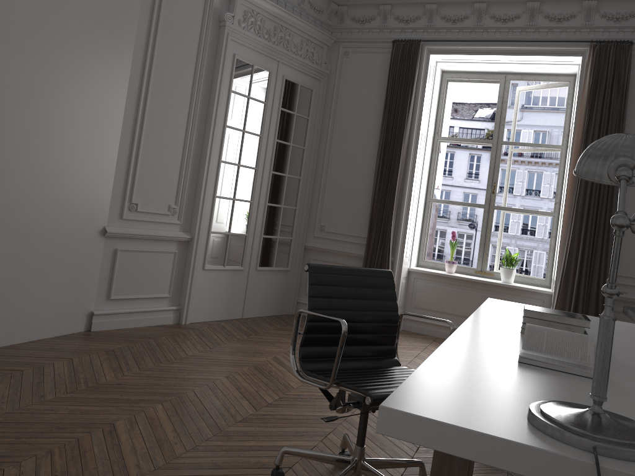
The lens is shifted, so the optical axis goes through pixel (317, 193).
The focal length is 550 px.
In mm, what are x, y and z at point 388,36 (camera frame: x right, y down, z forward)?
(784, -1737, 6051)

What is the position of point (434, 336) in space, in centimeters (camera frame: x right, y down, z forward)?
(126, 154, 593)

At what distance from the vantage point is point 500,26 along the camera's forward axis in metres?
5.58

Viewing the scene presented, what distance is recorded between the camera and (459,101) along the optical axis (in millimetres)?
9167

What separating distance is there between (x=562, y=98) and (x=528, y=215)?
1.93 metres

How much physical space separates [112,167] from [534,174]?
6702mm

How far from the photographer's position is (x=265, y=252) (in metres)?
5.68

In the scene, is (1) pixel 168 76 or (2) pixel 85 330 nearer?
(2) pixel 85 330

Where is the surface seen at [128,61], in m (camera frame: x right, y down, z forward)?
(-1.49, -1.05, 4.33)

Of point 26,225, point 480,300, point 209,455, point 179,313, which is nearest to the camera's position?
point 209,455

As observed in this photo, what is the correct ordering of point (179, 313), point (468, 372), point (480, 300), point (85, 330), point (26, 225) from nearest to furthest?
point (468, 372), point (26, 225), point (85, 330), point (179, 313), point (480, 300)

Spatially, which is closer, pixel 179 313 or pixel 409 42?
pixel 179 313

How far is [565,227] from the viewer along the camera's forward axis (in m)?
5.14

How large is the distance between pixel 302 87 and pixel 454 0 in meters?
1.82

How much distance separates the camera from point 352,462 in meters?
2.21

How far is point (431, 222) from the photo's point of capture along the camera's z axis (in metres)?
9.13

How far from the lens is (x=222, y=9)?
16.5 ft

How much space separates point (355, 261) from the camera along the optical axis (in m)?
6.00

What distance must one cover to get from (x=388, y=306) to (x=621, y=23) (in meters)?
4.27

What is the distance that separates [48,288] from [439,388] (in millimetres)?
3343

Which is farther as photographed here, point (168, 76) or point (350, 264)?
point (350, 264)

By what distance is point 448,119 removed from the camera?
9.19 meters

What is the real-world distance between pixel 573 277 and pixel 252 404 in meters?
3.33
